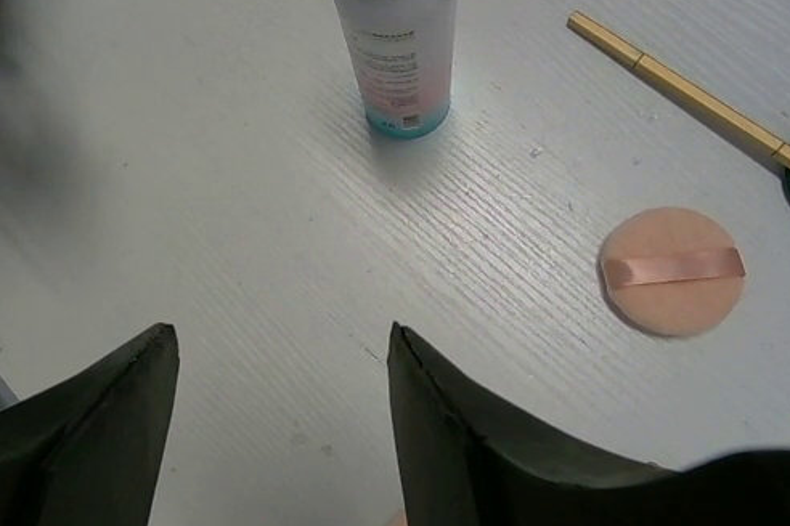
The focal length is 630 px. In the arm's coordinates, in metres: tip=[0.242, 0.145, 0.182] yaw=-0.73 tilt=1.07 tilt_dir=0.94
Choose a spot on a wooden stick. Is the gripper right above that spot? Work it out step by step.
Wooden stick: at (688, 95)
Going straight down, the gripper lands at: (357, 361)
Offset right in the picture ≈ 0.161 m
Offset up in the picture ≈ 0.125 m
Picture right, in the arm's axes = (cos(yaw), sin(yaw)) = (cos(-0.73), sin(-0.73)) = (0.745, -0.667)
Picture up, in the arm's axes = (-sin(yaw), cos(yaw)) = (0.667, 0.745)
Move = offset right · picture right + offset up · picture up = 0.161 · (0.745, -0.667) + 0.125 · (0.667, 0.745) = (0.203, -0.014) m
Goal = tip + move = (0.242, 0.145) + (0.203, -0.014) = (0.445, 0.131) m
Distance to move = √(0.203² + (-0.014)²) = 0.203 m
Lined up (within 0.02 m)? 0.203 ≥ 0.02, so no
